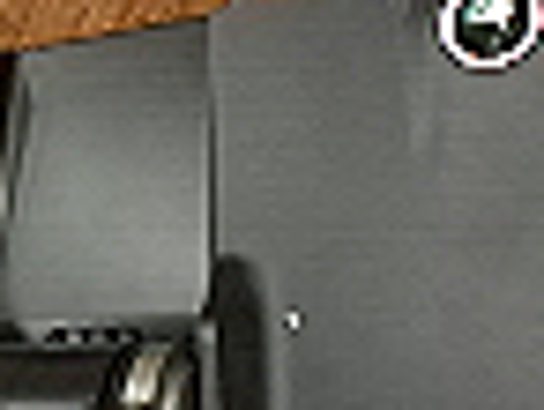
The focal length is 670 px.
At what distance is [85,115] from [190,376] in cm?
23.9

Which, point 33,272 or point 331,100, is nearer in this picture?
point 331,100

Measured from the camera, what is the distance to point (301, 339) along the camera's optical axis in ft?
1.307

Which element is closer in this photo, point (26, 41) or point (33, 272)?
point (33, 272)

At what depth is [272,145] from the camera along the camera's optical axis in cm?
43.1

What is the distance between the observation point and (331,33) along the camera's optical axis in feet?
1.431

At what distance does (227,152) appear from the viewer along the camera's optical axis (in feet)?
1.432

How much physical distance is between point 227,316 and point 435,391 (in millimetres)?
127

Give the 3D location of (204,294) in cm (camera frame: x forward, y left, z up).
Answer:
(43.9, 4.4, -5.9)

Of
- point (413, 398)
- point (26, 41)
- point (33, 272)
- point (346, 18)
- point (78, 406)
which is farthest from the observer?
point (26, 41)

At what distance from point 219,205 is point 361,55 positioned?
0.126 metres

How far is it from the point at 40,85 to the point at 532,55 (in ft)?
1.120

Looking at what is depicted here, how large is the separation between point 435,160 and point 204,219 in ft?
0.496

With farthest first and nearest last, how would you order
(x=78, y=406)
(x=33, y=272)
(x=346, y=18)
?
(x=33, y=272) → (x=346, y=18) → (x=78, y=406)

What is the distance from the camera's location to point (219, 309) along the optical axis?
1.347ft

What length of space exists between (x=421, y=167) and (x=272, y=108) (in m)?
0.099

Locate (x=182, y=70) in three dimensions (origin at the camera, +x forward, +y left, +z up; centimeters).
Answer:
(47.8, 6.3, 9.4)

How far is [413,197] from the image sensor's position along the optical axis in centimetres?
40.8

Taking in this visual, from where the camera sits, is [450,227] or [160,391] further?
[450,227]

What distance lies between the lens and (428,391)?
0.383m

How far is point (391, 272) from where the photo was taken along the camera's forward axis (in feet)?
1.315

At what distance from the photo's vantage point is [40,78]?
0.513 metres

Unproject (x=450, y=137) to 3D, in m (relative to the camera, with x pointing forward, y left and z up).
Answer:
(0.412, -0.104, 0.039)
